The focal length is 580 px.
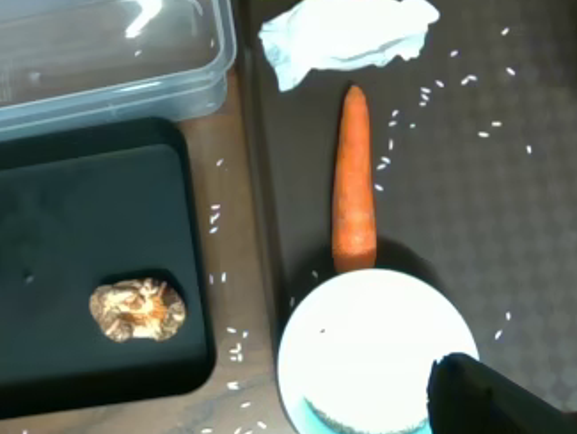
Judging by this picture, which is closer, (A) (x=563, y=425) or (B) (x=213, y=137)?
(A) (x=563, y=425)

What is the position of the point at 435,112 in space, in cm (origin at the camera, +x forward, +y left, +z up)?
(43.7, -10.6, 7.7)

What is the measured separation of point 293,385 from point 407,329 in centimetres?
8.3

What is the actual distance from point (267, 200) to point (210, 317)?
0.304 feet

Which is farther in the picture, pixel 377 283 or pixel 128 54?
pixel 128 54

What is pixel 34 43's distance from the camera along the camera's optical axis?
1.421 ft

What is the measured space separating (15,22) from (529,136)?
1.328 feet

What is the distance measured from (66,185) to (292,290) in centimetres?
18.4

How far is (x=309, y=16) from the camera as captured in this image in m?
0.427

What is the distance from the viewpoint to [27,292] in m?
0.405

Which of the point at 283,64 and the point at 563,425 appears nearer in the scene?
the point at 563,425

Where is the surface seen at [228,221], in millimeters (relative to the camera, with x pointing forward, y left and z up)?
(420, 45, -3)

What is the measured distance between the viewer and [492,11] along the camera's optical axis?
1.477ft

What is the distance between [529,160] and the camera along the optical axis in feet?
1.423

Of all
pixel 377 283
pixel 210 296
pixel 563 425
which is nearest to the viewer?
pixel 563 425

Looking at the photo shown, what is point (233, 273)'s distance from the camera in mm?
415

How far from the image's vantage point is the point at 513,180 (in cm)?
43.1

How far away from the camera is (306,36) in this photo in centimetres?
42.7

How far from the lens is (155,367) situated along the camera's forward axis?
1.316ft

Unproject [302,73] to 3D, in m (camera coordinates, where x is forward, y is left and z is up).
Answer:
(0.433, -0.010, 0.108)

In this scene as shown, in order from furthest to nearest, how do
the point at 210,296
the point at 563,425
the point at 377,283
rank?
1. the point at 210,296
2. the point at 377,283
3. the point at 563,425

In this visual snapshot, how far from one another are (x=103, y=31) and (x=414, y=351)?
0.330 metres

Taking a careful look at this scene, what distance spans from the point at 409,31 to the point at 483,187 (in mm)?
125
